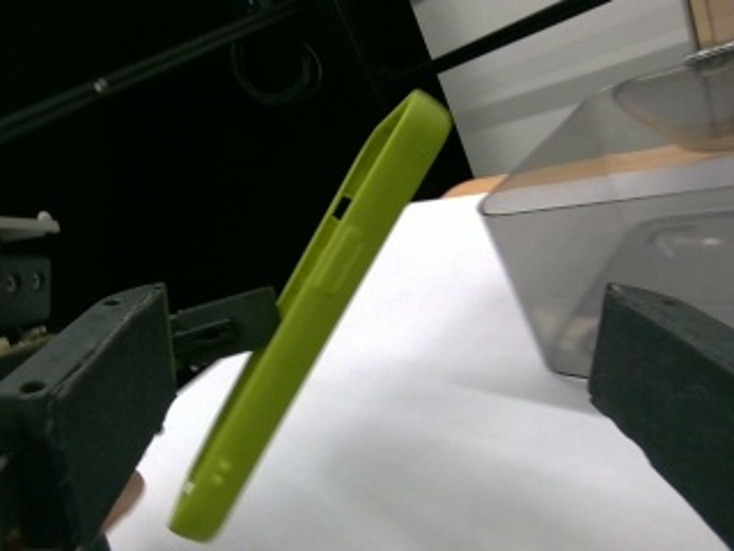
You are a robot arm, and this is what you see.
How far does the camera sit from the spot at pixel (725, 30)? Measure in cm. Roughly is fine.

117 centimeters.

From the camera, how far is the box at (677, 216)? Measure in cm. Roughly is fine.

18 centimeters.

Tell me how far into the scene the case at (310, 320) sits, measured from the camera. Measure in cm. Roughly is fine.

16 centimeters.

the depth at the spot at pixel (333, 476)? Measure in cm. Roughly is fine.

27 centimeters.

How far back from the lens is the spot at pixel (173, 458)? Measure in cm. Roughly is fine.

36 centimeters.

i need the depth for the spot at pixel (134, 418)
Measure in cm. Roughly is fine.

8 centimeters.

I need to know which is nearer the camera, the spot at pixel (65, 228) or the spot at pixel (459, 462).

The spot at pixel (459, 462).

